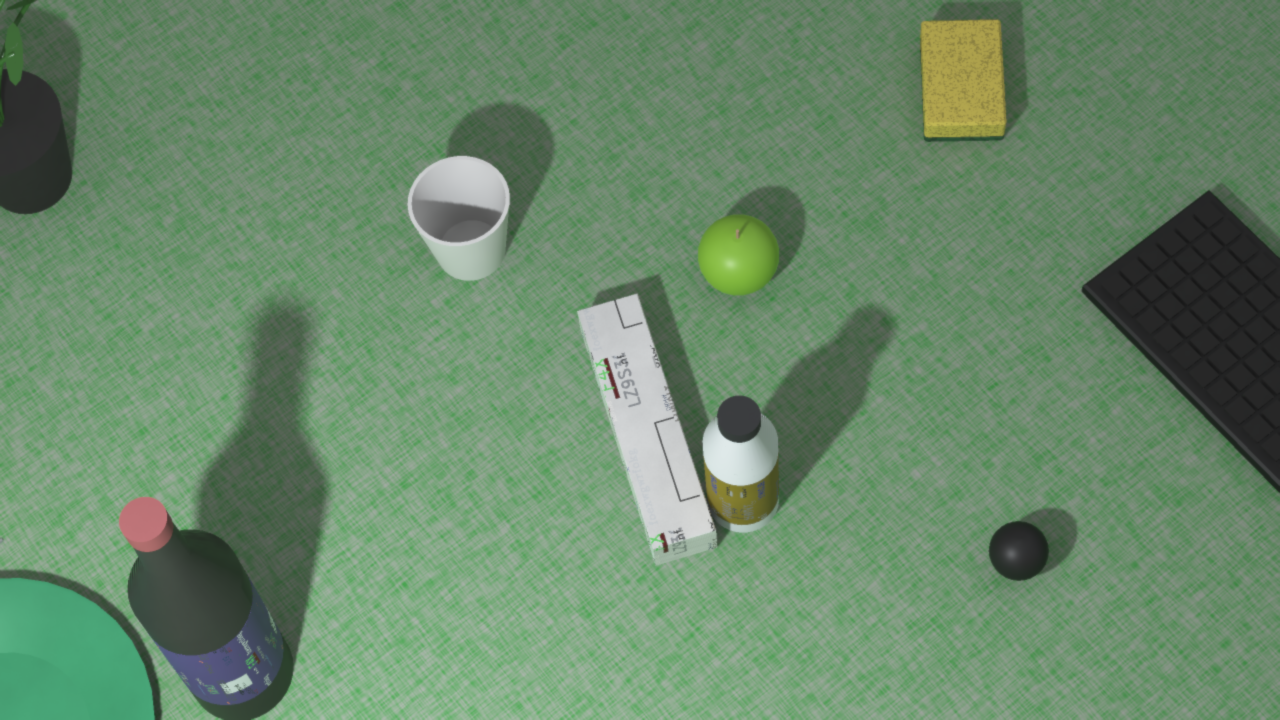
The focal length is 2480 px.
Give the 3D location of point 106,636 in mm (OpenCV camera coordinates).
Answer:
(-387, 200, 1795)

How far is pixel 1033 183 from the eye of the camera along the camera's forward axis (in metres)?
1.932

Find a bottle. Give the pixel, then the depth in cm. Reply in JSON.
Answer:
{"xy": [741, 466], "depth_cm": 171.9}

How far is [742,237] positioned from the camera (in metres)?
1.861

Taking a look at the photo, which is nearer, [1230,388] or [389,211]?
[1230,388]

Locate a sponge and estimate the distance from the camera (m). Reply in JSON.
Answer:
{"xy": [962, 80], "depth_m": 1.943}

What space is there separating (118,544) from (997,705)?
2.156 feet

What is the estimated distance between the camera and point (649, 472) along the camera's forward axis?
180.8 cm

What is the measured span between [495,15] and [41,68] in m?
0.374

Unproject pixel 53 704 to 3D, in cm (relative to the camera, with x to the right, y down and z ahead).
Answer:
(-42.4, 24.9, 179.2)

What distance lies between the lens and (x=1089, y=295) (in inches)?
73.97

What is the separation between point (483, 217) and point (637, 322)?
164 mm

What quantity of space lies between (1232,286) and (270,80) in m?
0.780

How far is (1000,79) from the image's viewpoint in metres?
1.941

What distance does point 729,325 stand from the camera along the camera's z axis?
189.4 cm

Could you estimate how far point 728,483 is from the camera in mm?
1740

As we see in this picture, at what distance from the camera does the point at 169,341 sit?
1.916 meters

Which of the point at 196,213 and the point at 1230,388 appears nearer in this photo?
the point at 1230,388
